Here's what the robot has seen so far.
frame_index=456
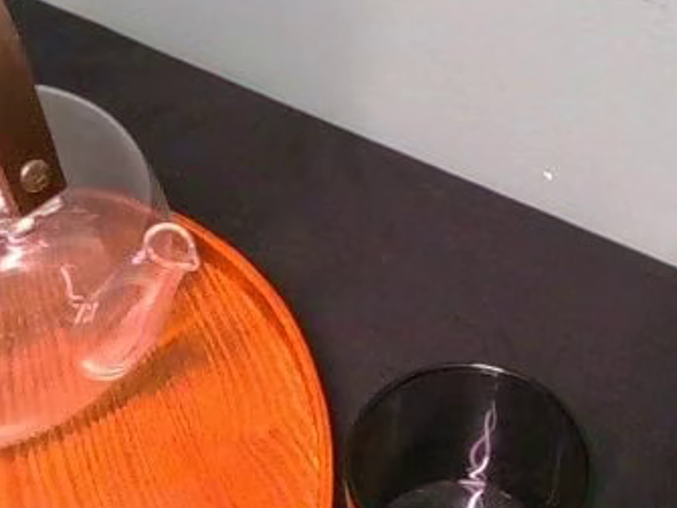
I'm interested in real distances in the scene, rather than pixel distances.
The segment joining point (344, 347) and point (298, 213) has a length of ninety-two millimetres.
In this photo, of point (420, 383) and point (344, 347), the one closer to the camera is point (420, 383).
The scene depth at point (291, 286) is three hundred forty-four millimetres.
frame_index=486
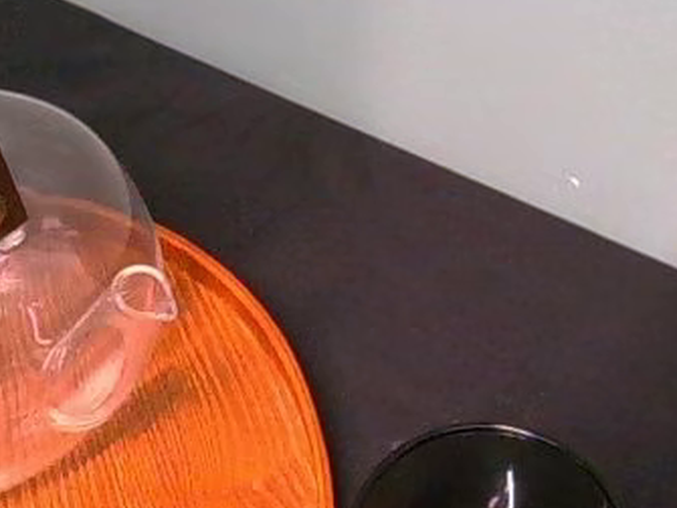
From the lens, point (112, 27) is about five hundred eight millimetres away.
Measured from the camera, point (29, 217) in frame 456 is two hundred forty-eight millimetres away.
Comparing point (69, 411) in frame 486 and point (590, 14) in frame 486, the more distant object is point (590, 14) in frame 486.
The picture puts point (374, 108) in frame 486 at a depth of three hundred ninety-seven millimetres.
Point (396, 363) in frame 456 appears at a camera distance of three hundred five millimetres.
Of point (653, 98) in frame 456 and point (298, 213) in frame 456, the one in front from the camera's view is point (653, 98) in frame 456.
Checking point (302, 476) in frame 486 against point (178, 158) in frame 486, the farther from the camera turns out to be point (178, 158) in frame 486.
